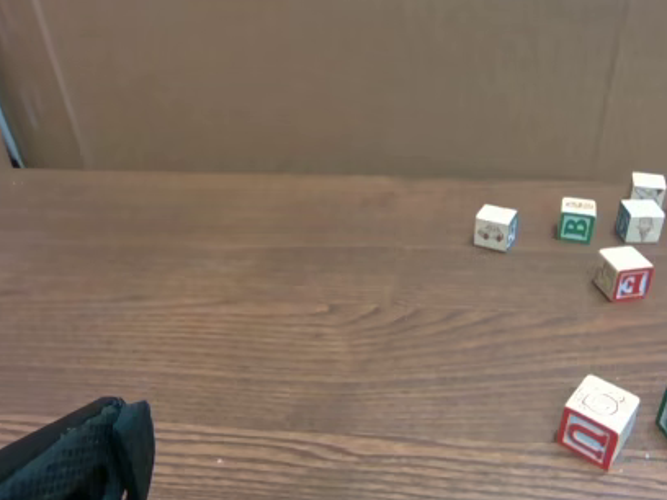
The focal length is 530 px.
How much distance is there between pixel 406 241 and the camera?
0.490m

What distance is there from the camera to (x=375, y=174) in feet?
2.125

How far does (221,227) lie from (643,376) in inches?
15.45

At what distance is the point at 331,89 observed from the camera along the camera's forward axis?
60.9 centimetres

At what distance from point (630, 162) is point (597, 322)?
28.3 cm

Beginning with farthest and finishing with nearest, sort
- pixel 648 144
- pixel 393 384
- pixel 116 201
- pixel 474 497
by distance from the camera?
pixel 116 201 → pixel 648 144 → pixel 393 384 → pixel 474 497

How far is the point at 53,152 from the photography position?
2.530ft

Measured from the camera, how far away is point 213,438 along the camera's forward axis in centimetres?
31.3

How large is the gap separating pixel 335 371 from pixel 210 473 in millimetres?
97

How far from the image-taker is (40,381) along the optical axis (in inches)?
14.53

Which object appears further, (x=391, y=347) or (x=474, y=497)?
(x=391, y=347)

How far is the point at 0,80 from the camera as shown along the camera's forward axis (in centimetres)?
73.1

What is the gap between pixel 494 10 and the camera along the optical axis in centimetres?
51.9

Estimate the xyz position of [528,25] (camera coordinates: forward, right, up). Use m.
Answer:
(0.517, 0.199, 0.230)

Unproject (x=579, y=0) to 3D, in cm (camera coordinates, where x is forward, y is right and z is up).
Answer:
(49.3, 24.3, 24.7)

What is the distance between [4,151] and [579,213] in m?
0.744

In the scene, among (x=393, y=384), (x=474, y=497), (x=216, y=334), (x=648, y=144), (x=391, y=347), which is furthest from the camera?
(x=648, y=144)

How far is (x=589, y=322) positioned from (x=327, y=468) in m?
0.214

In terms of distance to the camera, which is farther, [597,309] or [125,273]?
[125,273]

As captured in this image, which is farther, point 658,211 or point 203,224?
point 203,224

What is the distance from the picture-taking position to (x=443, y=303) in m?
0.402

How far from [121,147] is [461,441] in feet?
2.013

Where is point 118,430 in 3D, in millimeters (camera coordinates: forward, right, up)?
(93, -35, -30)
